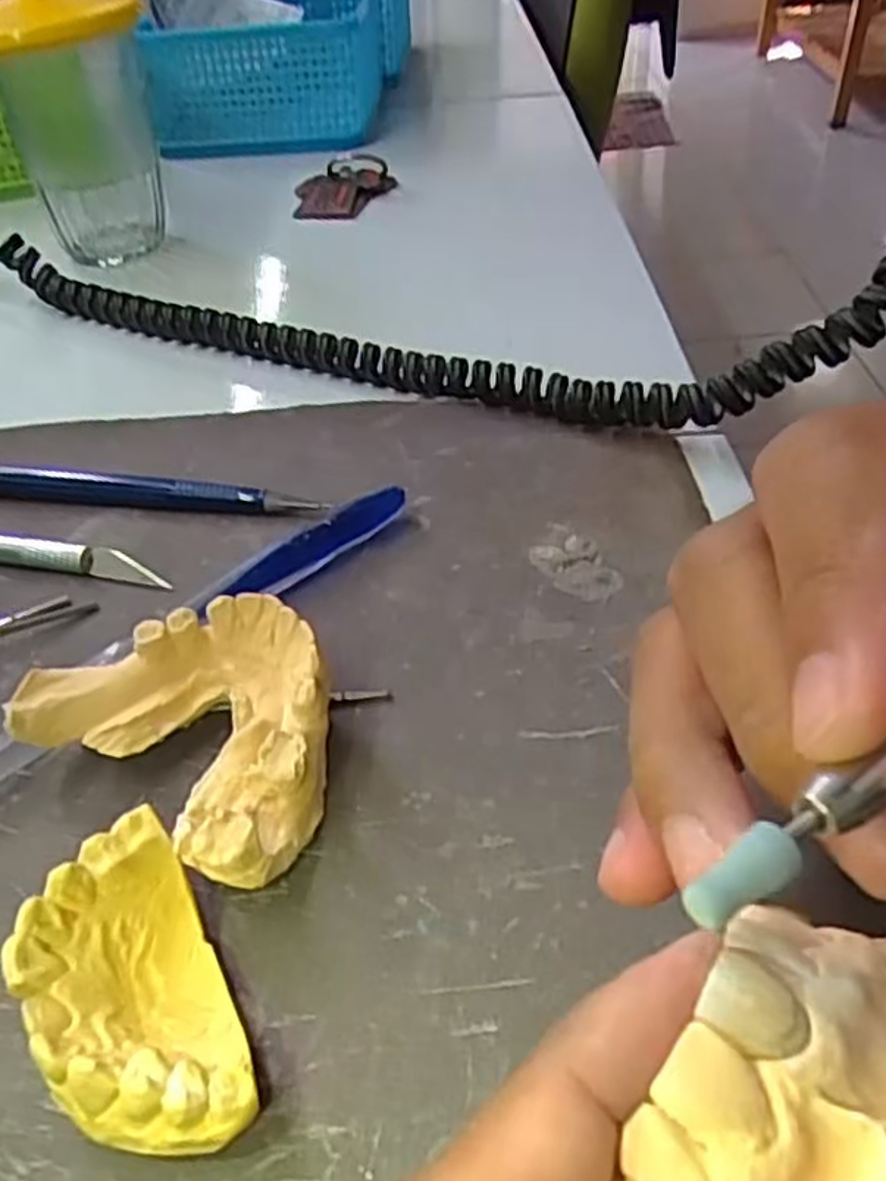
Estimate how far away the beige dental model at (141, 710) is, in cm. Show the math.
Endpoints: (4, 726), (328, 726)
Real span ≈ 7.0 cm
Span in the image = 328 - 4 = 324 px
Focal length ≈ 940 px
Distance = focal length · real span / span in the image = 940 · 7.0 / 324 = 20.3 cm
